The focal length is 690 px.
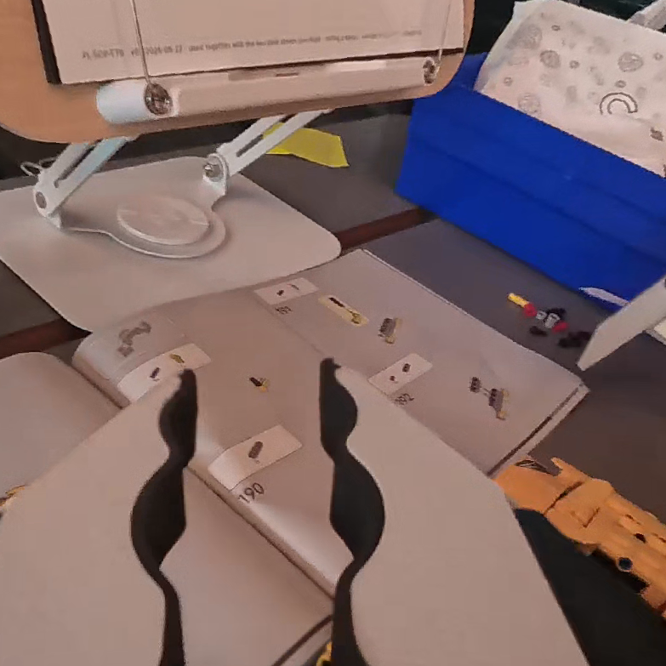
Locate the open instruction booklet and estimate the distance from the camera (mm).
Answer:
[389,327], 454 mm

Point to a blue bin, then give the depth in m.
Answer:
(539,186), 0.552 m

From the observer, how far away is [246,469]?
30.1 cm

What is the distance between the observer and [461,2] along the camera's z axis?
465 millimetres

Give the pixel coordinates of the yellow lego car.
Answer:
(636, 575)

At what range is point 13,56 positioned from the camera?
0.27 m

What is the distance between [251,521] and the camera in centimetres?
28.4

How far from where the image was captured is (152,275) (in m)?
0.43

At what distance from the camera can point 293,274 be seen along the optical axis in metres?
0.47
